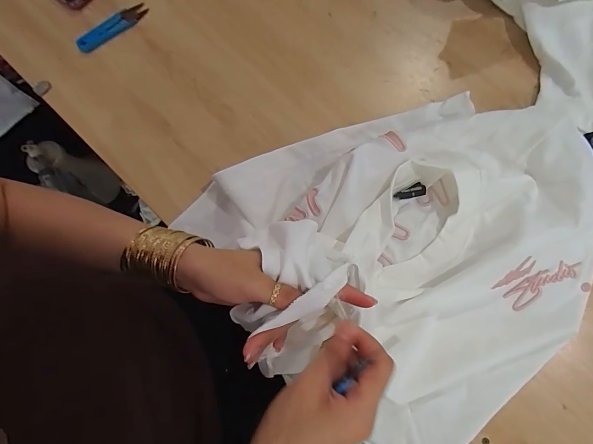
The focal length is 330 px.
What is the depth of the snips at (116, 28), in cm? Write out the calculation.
Edges: (79, 50), (147, 8)
Actual span ~ 12.6 cm
Apparent span = sqrt((147 - 79)**2 + (50 - 8)**2) = 80 px
Distance from the camera = focal length * actual span / apparent span = 330 * 12.6 / 80 = 52.0 cm
